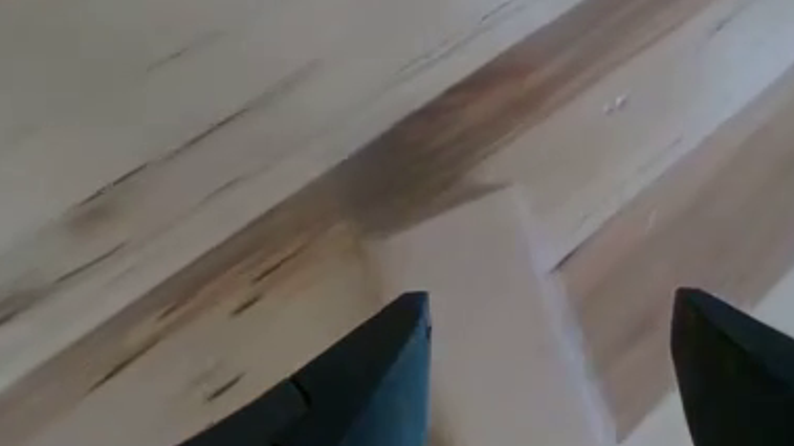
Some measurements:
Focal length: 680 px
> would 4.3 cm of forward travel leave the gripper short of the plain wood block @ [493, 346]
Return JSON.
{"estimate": false}
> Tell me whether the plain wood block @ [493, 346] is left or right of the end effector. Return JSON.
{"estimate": "left"}
